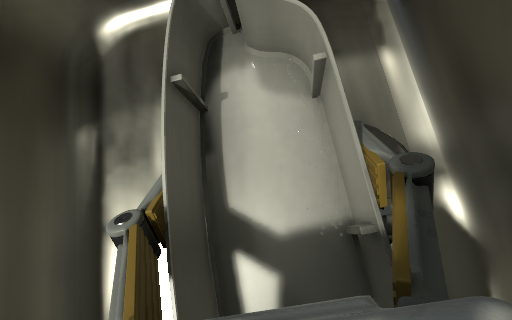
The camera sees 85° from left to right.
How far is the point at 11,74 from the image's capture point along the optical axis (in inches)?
8.45

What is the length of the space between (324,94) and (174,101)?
95 millimetres

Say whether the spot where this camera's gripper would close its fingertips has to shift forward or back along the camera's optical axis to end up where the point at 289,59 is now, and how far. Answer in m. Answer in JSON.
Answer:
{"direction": "forward", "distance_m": 0.036}

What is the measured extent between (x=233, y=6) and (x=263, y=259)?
0.181 m

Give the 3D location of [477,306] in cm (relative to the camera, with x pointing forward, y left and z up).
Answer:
(4.4, -3.5, -2.3)

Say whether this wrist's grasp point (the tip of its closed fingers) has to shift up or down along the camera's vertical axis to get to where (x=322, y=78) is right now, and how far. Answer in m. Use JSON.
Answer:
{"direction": "up", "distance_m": 0.055}

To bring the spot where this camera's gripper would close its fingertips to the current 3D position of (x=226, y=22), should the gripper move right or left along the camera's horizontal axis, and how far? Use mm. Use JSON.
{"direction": "left", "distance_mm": 28}

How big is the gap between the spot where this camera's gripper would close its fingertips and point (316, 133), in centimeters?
4.8

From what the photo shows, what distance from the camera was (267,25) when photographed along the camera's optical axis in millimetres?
184

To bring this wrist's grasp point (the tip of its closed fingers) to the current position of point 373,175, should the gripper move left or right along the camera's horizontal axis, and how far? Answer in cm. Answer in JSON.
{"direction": "right", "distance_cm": 4.9}

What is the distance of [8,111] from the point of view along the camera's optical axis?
206 millimetres

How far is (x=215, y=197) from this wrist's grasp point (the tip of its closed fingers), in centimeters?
4.5

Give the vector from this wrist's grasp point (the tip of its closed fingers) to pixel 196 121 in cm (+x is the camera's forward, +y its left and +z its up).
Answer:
(2.9, 4.8, 3.2)

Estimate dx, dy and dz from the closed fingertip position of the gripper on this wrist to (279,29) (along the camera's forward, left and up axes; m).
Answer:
(0.014, -0.011, 0.092)

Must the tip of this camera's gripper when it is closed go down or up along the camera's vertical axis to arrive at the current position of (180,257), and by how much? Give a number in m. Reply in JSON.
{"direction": "down", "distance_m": 0.047}

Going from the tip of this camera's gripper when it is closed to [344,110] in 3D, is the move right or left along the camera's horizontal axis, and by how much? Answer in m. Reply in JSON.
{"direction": "right", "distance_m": 0.040}

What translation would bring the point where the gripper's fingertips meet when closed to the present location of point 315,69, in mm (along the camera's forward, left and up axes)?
(-10, -30, 57)

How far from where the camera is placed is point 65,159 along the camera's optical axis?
23.6 cm

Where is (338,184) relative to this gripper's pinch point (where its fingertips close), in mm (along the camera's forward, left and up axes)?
(10, -49, -12)

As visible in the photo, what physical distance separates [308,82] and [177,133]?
0.332ft
